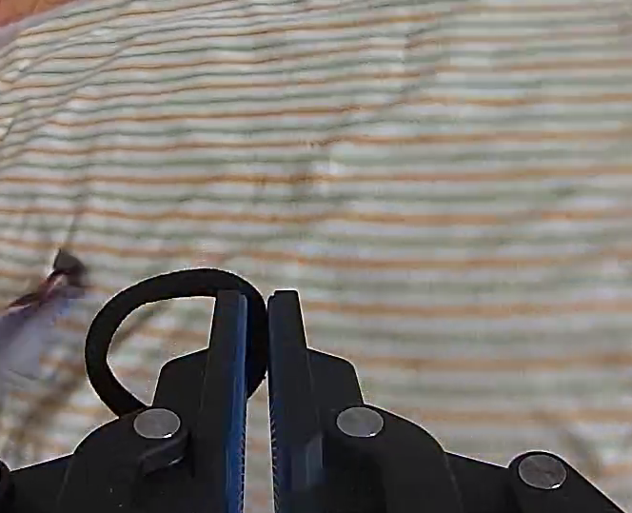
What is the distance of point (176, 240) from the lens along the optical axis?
0.773 ft

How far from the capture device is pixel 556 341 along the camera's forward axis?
0.587 feet

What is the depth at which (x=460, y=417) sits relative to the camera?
0.585ft

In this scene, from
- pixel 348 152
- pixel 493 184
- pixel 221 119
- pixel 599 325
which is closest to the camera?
pixel 599 325

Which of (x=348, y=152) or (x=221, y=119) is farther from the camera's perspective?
(x=221, y=119)

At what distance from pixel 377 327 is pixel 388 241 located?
3.3 cm

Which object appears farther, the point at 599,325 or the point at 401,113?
the point at 401,113

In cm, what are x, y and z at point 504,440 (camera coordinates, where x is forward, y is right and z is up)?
(17.1, 5.9, -5.9)

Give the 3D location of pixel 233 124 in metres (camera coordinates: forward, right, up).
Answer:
(0.255, -0.037, 0.059)

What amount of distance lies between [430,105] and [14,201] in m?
0.211

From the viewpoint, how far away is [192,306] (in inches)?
8.61

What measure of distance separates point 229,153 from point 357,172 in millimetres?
59

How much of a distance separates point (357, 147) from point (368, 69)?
42 millimetres

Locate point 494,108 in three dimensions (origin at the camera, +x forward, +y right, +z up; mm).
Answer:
(221, 72, 56)

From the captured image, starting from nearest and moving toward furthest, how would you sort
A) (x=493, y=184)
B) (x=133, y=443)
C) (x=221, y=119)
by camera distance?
(x=133, y=443), (x=493, y=184), (x=221, y=119)

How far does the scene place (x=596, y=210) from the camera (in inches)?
7.56

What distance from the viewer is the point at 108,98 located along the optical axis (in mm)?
288

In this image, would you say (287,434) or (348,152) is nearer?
(287,434)

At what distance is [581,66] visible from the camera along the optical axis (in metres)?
0.217

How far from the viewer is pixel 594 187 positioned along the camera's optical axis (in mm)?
195

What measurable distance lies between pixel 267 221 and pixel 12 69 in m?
0.231

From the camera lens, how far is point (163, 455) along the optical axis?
7.6 cm

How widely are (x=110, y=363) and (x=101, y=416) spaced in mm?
22
